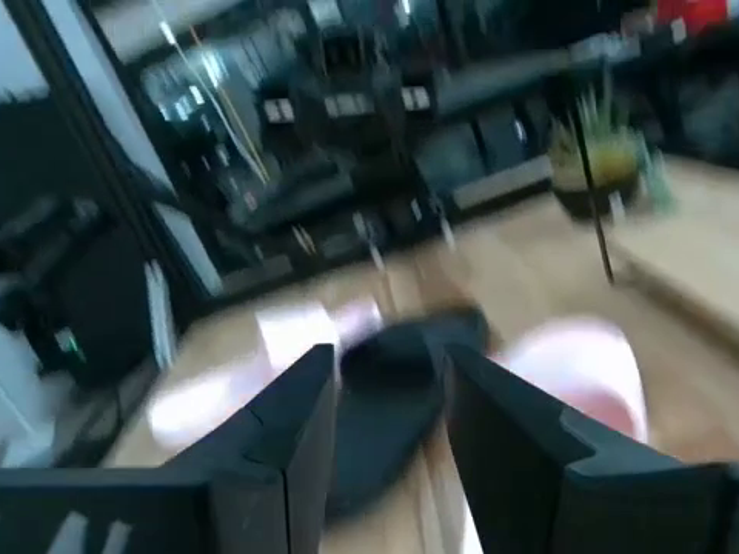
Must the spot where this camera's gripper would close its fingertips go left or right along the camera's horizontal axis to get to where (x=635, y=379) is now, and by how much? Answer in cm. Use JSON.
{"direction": "right", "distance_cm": 14.3}

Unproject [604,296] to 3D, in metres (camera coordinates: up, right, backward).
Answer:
(-0.017, 0.209, -0.454)

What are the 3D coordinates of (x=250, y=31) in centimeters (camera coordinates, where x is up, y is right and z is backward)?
(172.2, -84.0, -344.1)

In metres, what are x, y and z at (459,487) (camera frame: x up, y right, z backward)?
(-0.132, 0.056, -0.314)

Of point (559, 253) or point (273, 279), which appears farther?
point (273, 279)

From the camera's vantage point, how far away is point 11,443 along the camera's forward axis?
2.655 m

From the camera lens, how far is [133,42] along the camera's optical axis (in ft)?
11.099

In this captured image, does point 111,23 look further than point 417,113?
Yes

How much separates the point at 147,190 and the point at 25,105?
9.102 feet

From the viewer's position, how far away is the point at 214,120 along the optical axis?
363.4cm

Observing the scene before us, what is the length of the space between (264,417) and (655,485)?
4.7 centimetres

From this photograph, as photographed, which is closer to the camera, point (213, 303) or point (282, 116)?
point (282, 116)

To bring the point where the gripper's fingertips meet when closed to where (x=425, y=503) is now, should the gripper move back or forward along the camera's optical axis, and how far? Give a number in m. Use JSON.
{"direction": "forward", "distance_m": 0.200}

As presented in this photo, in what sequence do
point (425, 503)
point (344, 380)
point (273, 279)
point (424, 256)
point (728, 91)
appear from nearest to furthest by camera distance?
point (425, 503) → point (344, 380) → point (424, 256) → point (273, 279) → point (728, 91)

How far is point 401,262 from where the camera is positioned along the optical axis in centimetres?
70.0

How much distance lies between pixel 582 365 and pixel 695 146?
9.830 feet

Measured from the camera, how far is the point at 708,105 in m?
2.852

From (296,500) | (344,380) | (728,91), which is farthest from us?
(728,91)

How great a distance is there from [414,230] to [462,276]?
0.535 ft

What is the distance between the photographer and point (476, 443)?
8.5 cm

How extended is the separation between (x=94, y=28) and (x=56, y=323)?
3.370 metres

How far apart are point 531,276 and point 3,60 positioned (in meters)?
3.554

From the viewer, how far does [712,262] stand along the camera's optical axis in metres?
0.362

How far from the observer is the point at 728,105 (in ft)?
9.376

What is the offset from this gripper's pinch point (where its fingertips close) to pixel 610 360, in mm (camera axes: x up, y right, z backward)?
(-29, 130, -176)

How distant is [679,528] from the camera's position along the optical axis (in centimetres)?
4.2

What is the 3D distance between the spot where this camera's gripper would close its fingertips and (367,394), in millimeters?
293
